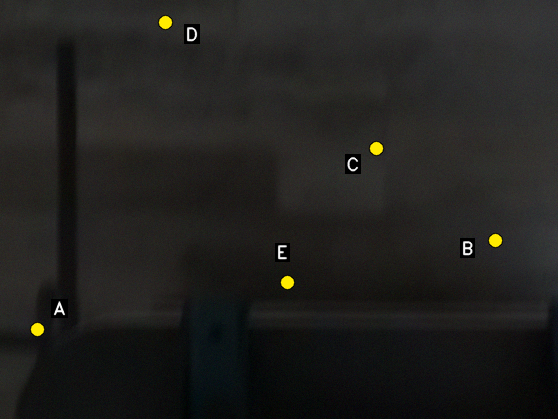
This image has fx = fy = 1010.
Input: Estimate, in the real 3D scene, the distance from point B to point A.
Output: 0.459 metres
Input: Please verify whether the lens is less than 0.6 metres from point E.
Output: Nope
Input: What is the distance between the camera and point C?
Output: 0.985 metres
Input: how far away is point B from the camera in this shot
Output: 0.982 metres
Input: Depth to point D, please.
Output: 0.997 metres
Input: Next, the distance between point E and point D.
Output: 0.283 metres
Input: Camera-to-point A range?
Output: 1.016 metres
